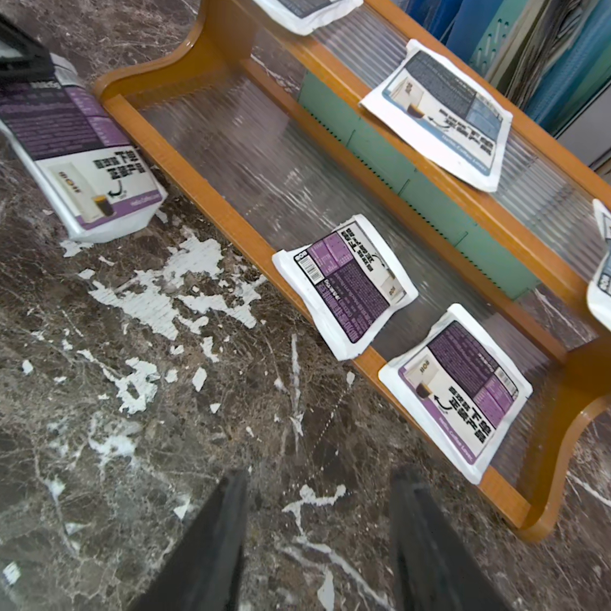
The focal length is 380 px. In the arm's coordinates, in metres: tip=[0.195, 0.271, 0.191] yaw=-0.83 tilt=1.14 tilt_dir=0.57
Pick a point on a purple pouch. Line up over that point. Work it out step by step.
Purple pouch: at (78, 155)
Where the gripper would land: (218, 541)
Offset right in the image: about -0.122 m
Offset up in the image: about 0.164 m
Image right, in the arm's axes = (cos(yaw), sin(yaw)) = (cos(-0.83), sin(-0.83)) = (0.675, -0.738)
Image up, in the arm's axes = (-sin(yaw), cos(yaw)) = (0.738, 0.675)
Move = offset right * image right + offset up * image up = -0.122 * (0.675, -0.738) + 0.164 * (0.738, 0.675) = (0.039, 0.201) m
Target = tip + move = (0.195, 0.271) + (0.039, 0.201) = (0.234, 0.472) m
Length of the move = sqrt(0.039^2 + 0.201^2) = 0.205 m
Lined up already (within 0.02 m)? 0.205 >= 0.02, so no
